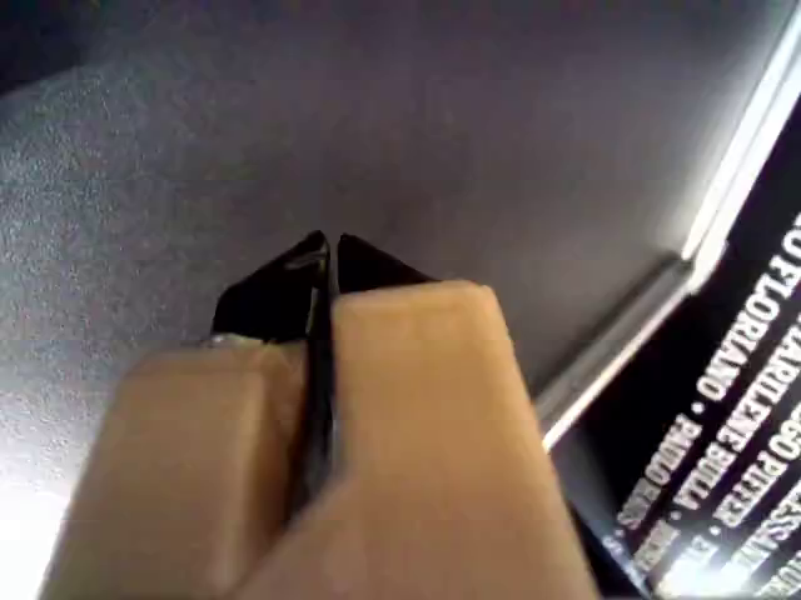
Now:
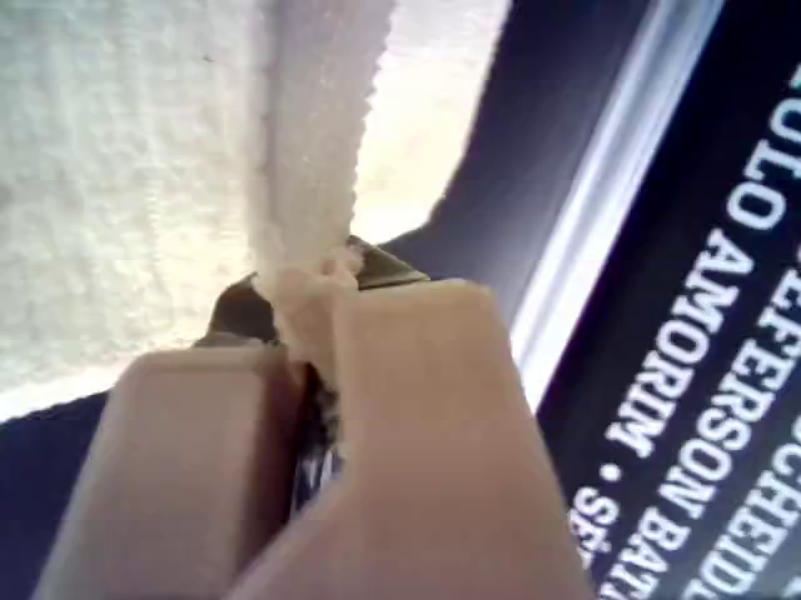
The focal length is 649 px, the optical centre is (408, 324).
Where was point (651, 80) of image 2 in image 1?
out of view
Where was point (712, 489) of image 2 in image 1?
out of view
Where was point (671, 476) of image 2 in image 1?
out of view
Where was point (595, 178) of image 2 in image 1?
out of view
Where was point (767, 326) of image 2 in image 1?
out of view
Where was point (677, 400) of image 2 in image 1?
out of view
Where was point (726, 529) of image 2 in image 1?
out of view
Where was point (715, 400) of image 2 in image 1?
out of view
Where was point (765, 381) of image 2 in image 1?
out of view
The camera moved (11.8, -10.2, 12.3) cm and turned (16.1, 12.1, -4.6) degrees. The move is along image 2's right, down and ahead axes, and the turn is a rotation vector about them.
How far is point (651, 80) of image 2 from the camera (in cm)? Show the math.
In image 1: out of view, so can't triangulate
Estimated depth ≈ 29.6 cm
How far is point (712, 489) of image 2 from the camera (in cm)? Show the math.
In image 1: out of view, so can't triangulate
Estimated depth ≈ 39.5 cm
